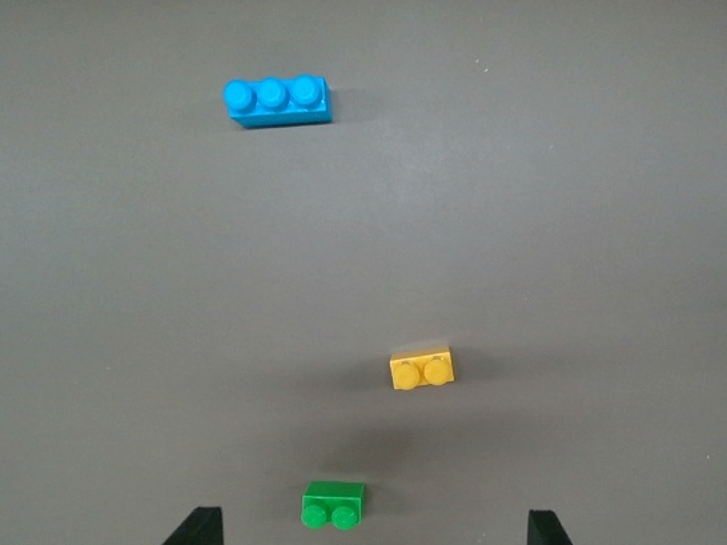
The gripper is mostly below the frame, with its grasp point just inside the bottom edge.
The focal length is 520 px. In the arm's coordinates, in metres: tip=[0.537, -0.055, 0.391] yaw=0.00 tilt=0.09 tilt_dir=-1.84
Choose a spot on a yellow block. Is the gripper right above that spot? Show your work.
Yellow block: at (422, 367)
Where the gripper would land: (409, 319)
Gap right in the image ≈ 0.014 m
Gap up in the image ≈ -0.042 m
Image right, in the arm's axes = (cos(yaw), sin(yaw)) = (cos(0.00), sin(0.00)) = (1.000, 0.000)
Image up, in the arm's axes = (-sin(yaw), cos(yaw)) = (0.000, 1.000)
Move = gap right × image right + gap up × image up = 0.014 × (1.000, 0.000) + (-0.042) × (0.000, 1.000) = (0.014, -0.042) m
New position = tip + move = (0.537, -0.055) + (0.014, -0.042) = (0.551, -0.097) m
Length of the move = √(0.014² + (-0.042)²) = 0.044 m
Lined up (within 0.02 m)? 0.044 ≥ 0.02, so no
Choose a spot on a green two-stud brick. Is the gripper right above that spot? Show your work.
Green two-stud brick: at (336, 503)
Where the gripper would land: (409, 319)
Gap right in the image ≈ -0.081 m
Gap up in the image ≈ -0.189 m
Image right, in the arm's axes = (cos(yaw), sin(yaw)) = (cos(0.00), sin(0.00)) = (1.000, 0.000)
Image up, in the arm's axes = (-sin(yaw), cos(yaw)) = (0.000, 1.000)
Move = gap right × image right + gap up × image up = -0.081 × (1.000, 0.000) + (-0.189) × (0.000, 1.000) = (-0.081, -0.189) m
New position = tip + move = (0.537, -0.055) + (-0.081, -0.189) = (0.456, -0.244) m
Length of the move = √((-0.081)² + (-0.189)²) = 0.206 m
Lined up (within 0.02 m)? 0.206 ≥ 0.02, so no
